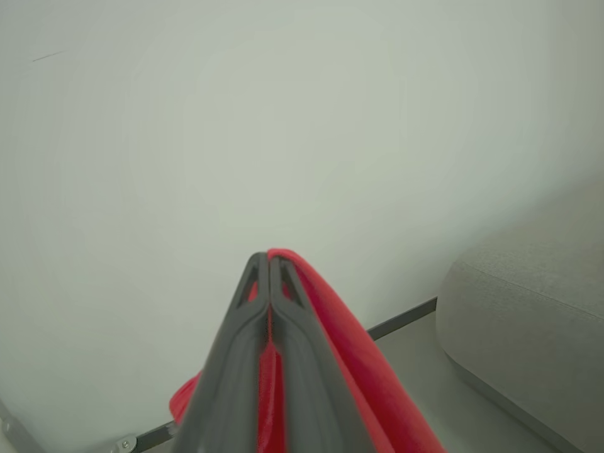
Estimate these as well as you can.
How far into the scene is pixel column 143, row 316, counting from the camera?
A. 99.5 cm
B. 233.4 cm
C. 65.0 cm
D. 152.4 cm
C
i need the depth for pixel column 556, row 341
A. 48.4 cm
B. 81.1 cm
A
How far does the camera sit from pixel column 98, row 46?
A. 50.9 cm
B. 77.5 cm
A
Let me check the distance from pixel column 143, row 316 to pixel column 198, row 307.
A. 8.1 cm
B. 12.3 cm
B
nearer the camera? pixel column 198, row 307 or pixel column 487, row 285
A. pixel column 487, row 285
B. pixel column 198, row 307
A
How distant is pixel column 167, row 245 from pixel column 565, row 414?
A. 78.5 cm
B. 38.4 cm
A
